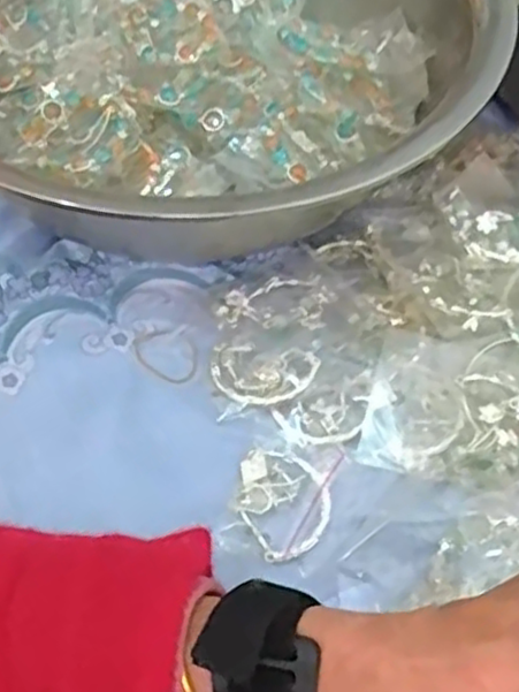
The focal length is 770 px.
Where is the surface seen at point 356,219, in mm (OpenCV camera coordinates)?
(55, -73, 460)

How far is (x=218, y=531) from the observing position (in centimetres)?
34.8

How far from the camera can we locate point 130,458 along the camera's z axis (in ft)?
1.203

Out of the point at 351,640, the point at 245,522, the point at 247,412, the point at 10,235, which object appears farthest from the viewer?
the point at 10,235

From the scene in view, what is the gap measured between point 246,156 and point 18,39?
0.163 meters

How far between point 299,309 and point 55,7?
9.49 inches

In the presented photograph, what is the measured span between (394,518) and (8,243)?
258 millimetres

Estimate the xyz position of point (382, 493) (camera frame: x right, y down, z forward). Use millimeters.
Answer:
(56, 68, 358)

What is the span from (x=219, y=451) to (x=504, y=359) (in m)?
0.147

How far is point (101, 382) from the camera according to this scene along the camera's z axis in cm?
39.1

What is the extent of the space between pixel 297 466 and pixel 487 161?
0.752ft

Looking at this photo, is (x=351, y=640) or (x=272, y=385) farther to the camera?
(x=272, y=385)

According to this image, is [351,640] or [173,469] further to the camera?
[173,469]

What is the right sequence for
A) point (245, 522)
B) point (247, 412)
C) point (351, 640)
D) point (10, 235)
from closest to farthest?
point (351, 640), point (245, 522), point (247, 412), point (10, 235)

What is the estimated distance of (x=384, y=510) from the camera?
35.7cm

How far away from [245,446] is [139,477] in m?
0.054

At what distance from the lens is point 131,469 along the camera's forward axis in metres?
0.363

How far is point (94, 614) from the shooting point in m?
0.252

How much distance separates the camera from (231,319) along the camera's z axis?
1.351ft

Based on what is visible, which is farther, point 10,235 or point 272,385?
point 10,235

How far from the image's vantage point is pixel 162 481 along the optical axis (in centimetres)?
35.9

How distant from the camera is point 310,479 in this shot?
1.191ft

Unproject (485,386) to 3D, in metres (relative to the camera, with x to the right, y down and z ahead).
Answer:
(0.107, 0.020, 0.380)
